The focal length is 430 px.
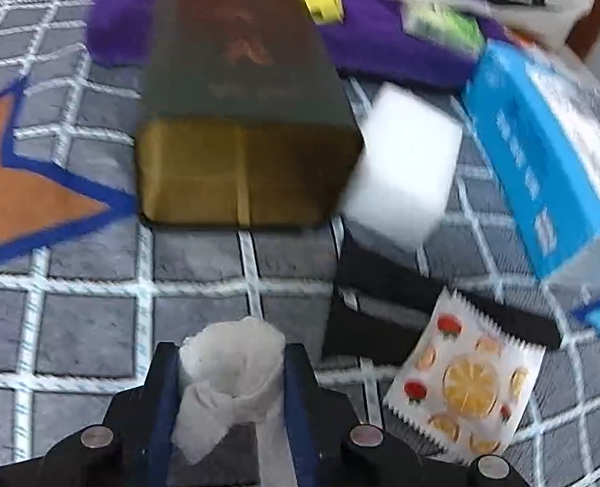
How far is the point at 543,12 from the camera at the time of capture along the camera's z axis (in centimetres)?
44.1

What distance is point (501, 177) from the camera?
0.26 metres

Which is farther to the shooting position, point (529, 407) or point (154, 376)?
point (529, 407)

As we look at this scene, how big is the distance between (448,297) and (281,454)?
4.27 inches

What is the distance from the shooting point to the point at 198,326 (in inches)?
6.02

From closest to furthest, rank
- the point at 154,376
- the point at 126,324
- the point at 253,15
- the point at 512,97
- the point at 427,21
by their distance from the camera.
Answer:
the point at 154,376, the point at 126,324, the point at 253,15, the point at 512,97, the point at 427,21

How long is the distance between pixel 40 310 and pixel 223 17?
14.3 centimetres

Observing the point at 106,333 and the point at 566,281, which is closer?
the point at 106,333

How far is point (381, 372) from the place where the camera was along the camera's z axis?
16.5cm

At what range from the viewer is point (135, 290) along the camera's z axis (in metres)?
0.15

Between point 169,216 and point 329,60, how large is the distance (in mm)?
93

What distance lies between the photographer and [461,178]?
0.25 m

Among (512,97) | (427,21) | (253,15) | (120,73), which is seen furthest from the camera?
(427,21)

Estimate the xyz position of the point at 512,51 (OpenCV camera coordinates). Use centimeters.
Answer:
(15.5, -13.3, 25.3)

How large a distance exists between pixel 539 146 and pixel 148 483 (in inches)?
9.74

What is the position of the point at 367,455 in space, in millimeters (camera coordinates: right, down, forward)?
(14, 40, 74)

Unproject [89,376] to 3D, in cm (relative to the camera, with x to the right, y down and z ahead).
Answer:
(-7.1, 4.6, 13.0)

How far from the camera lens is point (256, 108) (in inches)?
5.32

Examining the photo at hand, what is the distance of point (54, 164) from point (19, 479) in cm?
14.8

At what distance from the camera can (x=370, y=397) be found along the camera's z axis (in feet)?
0.52

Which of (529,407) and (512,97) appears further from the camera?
(512,97)

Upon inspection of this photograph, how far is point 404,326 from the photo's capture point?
0.18 metres

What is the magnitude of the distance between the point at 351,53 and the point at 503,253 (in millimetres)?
149
